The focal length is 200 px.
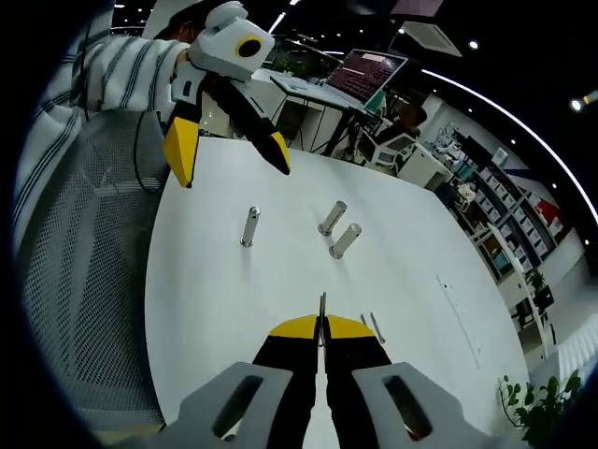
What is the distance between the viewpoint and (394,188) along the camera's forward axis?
67.3 centimetres

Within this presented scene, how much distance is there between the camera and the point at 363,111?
0.51 m

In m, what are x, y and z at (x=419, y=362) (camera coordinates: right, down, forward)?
(0.178, 0.221, 0.237)

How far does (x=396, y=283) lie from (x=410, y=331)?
0.319 ft

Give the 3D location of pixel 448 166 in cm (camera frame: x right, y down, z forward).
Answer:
(270.8, -123.0, 311.9)

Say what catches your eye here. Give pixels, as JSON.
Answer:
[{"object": "cotter pin", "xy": [322, 303]}]

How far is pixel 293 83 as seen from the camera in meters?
0.53

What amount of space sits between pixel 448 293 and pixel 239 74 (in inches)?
23.02

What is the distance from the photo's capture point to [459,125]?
149.55 inches

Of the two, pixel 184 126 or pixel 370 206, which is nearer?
pixel 184 126

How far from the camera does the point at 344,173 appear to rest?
1.848 ft

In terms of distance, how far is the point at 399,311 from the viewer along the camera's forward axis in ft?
0.97

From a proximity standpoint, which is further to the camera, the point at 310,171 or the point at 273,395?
the point at 310,171

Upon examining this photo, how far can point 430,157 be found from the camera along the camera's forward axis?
2.73 m

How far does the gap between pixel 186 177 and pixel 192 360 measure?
0.18 meters

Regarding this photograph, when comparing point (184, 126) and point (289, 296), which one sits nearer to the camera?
point (184, 126)

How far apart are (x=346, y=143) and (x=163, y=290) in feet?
7.85

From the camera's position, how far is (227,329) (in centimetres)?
18.2
